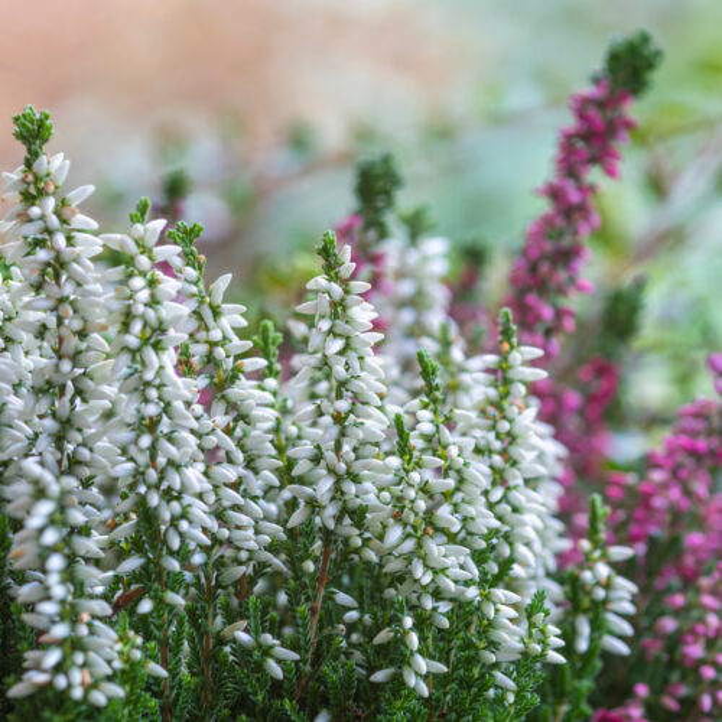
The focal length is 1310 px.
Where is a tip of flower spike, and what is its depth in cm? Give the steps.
Position in the image: (631, 62)
Opposite edges: (618, 88), (646, 32)
Apparent size = √((646 - 618)² + (88 - 32)²) = 63 px
Real size ≈ 1.7 cm
Depth = focal length · real size / apparent size = 1310 · 1.7 / 63 = 35.3 cm
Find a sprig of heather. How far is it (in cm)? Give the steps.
Position in the image: (155, 442)
Opposite edges: (142, 204), (168, 715)
Apparent size = √((168 - 142)² + (715 - 204)²) = 512 px
Real size ≈ 9.8 cm
Depth = focal length · real size / apparent size = 1310 · 9.8 / 512 = 25.1 cm
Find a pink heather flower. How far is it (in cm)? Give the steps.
Position in the image: (566, 215)
Opposite edges: (529, 342), (607, 83)
Apparent size = √((607 - 529)² + (342 - 83)²) = 270 px
Real size ≈ 7.5 cm
Depth = focal length · real size / apparent size = 1310 · 7.5 / 270 = 36.4 cm
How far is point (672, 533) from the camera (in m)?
0.35
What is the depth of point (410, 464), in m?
0.26
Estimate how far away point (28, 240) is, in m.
0.25
